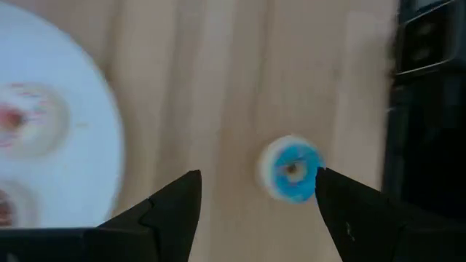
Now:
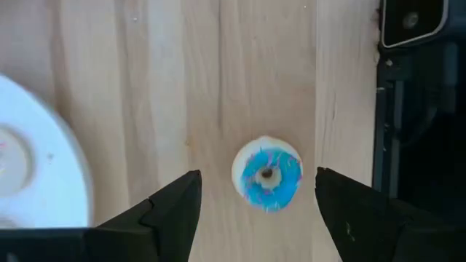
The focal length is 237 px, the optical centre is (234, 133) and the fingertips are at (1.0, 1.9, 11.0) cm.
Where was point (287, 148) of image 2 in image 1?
[312, 148]
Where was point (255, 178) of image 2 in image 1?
[282, 171]
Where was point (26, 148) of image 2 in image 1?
[63, 112]
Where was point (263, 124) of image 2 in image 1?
[289, 125]
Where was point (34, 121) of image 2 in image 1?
[78, 87]
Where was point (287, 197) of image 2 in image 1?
[310, 191]
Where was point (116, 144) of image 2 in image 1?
[151, 123]
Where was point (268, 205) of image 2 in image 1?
[293, 196]
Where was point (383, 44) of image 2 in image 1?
[399, 70]
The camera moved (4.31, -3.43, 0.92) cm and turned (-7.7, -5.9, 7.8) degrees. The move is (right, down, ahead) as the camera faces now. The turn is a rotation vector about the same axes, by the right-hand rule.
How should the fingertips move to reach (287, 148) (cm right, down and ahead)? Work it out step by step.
In image 1: (312, 148)
Lens distortion: small
With the camera's turn undone = (312, 148) rotated by (7.7, 5.9, -7.8) degrees = (340, 103)
Disparity in x = 340 - 287 = 53 px
Pixels from centre = 340 - 234 = 106 px
Depth = (focal length * move right - pixels from centre * move ahead) / disparity = (237 * 4.31 - 106 * 0.92) / 53 = (1021.47 - 97.52) / 53 = 923.95 / 53 = 17.4 cm
Right of the camera = (x - centre x) * depth / focal length = (287 - 234) * 17.4 / 237 = 3.9 cm
Down from the camera = (y - centre y) * depth / focal length = (148 - 133) * 17.4 / 237 = 1.1 cm
From the fingertips = (right, down, depth) - fingertips = (3.9, 1.1, 17.4) - (1.0, 1.9, 11.0) = (2.9, -0.8, 6.4) cm
Between the fingers? no
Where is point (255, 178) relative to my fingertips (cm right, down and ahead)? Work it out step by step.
In image 1: (282, 171)
Lens distortion: small
With the camera's turn undone = (282, 171) rotated by (7.7, 5.9, -7.8) degrees = (310, 131)
Disparity in x = 310 - 255 = 55 px
Pixels from centre = 310 - 234 = 76 px
Depth = (focal length * move right - pixels from centre * move ahead) / disparity = (237 * 4.31 - 76 * 0.92) / 55 = (1021.47 - 69.92) / 55 = 951.55 / 55 = 17.3 cm
Right of the camera = (x - centre x) * depth / focal length = (255 - 234) * 17.3 / 237 = 1.5 cm
Down from the camera = (y - centre y) * depth / focal length = (178 - 133) * 17.3 / 237 = 3.3 cm
From the fingertips = (right, down, depth) - fingertips = (1.5, 3.3, 17.3) - (1.0, 1.9, 11.0) = (0.5, 1.4, 6.3) cm
Between the fingers? no
